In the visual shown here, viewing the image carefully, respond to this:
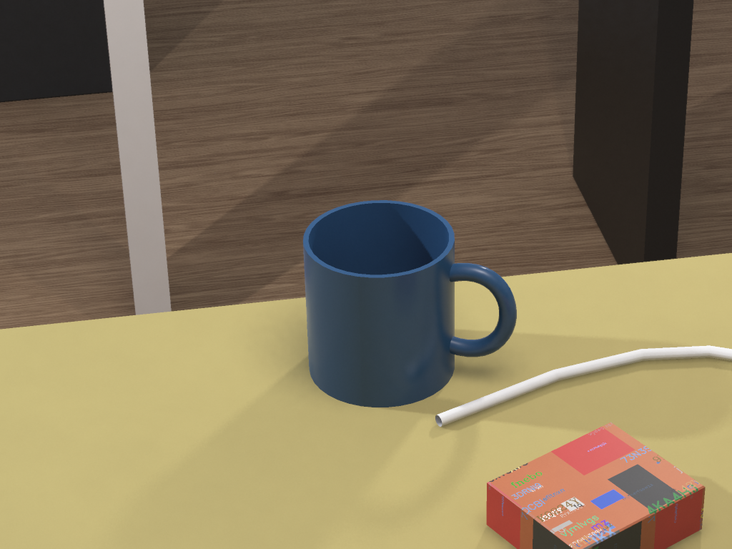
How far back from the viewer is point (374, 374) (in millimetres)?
1098

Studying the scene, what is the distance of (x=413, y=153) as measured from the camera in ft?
9.604

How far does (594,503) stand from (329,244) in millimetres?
238

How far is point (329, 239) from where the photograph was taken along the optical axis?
1.132 meters

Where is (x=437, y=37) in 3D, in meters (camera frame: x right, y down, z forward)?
(0.117, -0.389, 3.266)

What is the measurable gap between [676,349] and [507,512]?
19.4 cm

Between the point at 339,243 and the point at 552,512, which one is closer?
the point at 552,512

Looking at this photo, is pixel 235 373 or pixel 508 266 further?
pixel 508 266

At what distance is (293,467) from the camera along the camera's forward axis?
106.5cm

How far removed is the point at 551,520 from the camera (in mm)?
976

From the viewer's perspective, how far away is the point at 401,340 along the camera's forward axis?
1088 millimetres

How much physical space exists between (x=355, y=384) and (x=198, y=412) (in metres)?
0.089

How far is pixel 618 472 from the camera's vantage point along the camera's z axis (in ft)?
3.306

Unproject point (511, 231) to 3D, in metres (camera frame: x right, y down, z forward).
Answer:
(0.200, -0.058, 2.727)

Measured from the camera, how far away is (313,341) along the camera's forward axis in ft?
3.660

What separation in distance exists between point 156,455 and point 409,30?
2279 millimetres

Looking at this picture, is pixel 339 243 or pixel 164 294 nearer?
pixel 339 243

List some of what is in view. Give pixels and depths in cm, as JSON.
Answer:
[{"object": "mug", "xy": [390, 314], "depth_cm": 107.8}]
